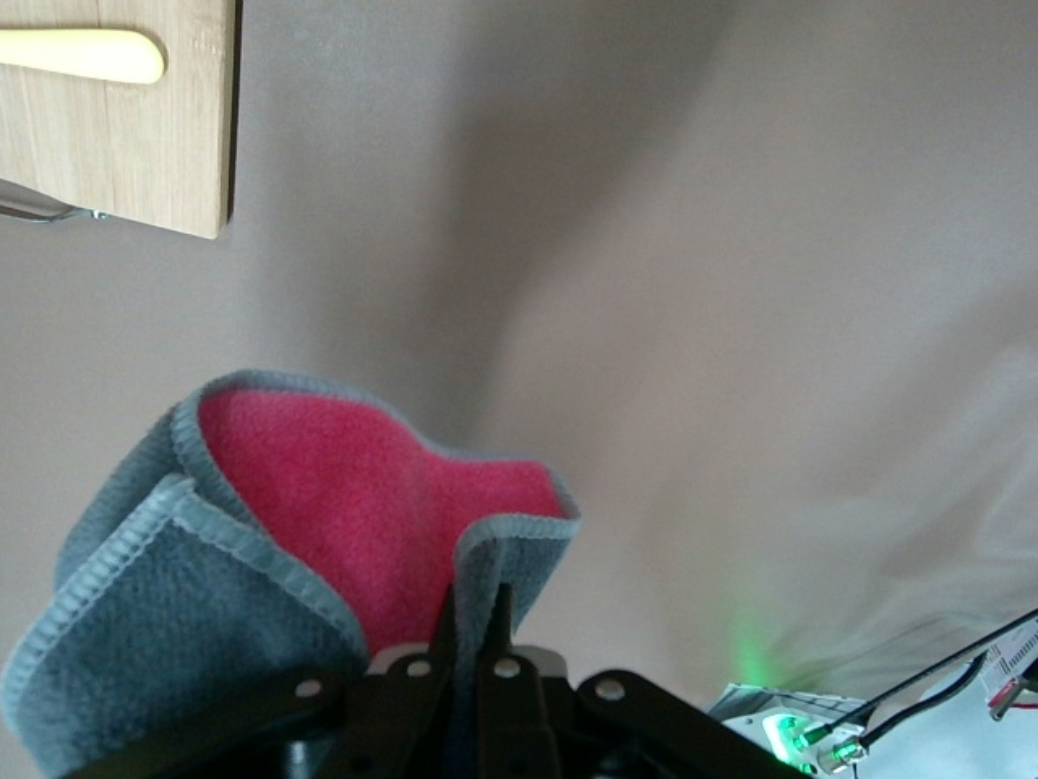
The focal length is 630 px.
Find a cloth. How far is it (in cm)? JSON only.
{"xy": [244, 534], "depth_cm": 12.6}
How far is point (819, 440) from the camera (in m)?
0.486
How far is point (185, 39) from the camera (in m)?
0.295
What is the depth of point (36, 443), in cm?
45.1
